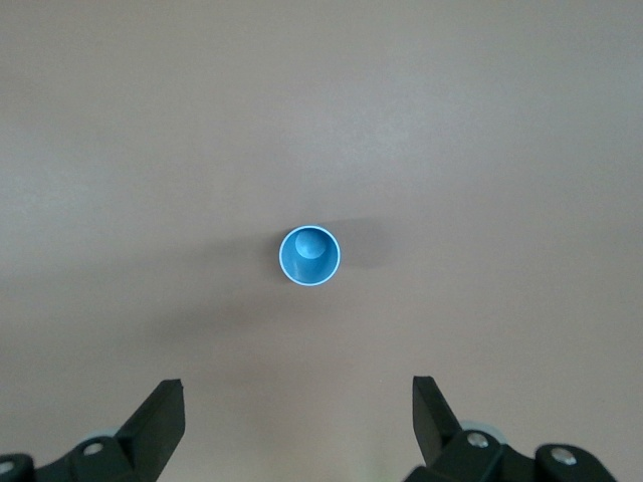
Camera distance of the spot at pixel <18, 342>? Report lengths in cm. 61 centimeters
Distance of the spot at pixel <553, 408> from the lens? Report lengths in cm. 64 centimeters
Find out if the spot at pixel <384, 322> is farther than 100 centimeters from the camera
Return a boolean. false
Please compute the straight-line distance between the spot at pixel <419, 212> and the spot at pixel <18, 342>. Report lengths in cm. 67 centimeters
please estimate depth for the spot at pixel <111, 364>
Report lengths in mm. 621 millimeters
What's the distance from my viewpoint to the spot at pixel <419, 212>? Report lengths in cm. 59 centimeters
